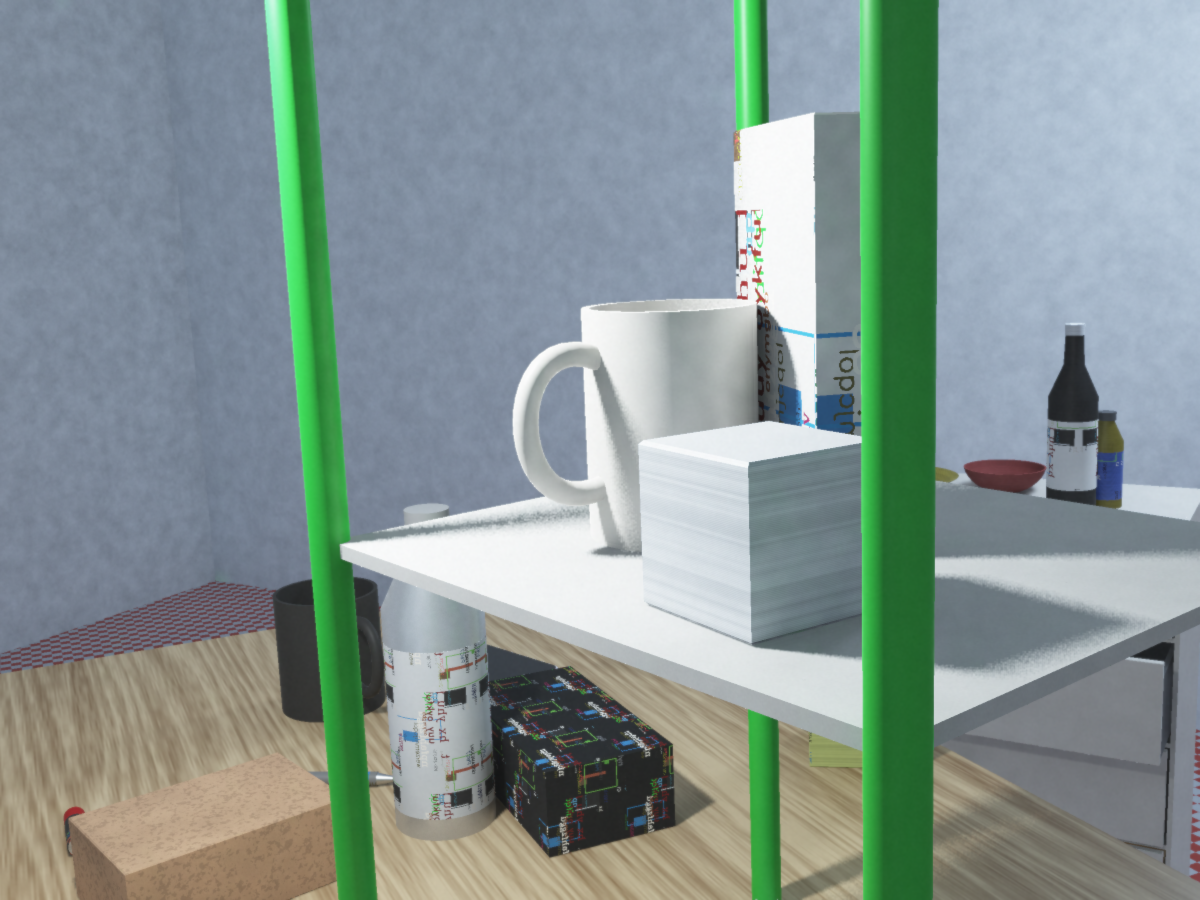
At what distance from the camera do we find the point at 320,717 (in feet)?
3.527

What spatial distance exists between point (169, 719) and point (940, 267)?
2773 mm

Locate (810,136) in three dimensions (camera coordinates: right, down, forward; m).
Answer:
(0.076, -0.114, 0.469)

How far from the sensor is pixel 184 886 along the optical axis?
0.747 metres

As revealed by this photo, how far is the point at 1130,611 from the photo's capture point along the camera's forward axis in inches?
16.46

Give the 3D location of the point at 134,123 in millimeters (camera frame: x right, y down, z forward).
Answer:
(-1676, -1176, 4649)

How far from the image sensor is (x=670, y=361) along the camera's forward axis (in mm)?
499

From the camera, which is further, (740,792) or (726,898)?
(740,792)

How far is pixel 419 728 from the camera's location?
0.848 meters

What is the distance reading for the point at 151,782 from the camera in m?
0.971

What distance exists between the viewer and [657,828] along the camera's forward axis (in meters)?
0.862

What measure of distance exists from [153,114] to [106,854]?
444.1 cm

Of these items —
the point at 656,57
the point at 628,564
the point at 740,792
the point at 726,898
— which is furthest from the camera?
the point at 656,57

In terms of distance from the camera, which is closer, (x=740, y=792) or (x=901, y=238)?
(x=901, y=238)

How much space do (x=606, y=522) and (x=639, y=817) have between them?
393 millimetres

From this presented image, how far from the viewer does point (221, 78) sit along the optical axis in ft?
15.192

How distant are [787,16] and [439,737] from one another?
3.091 m
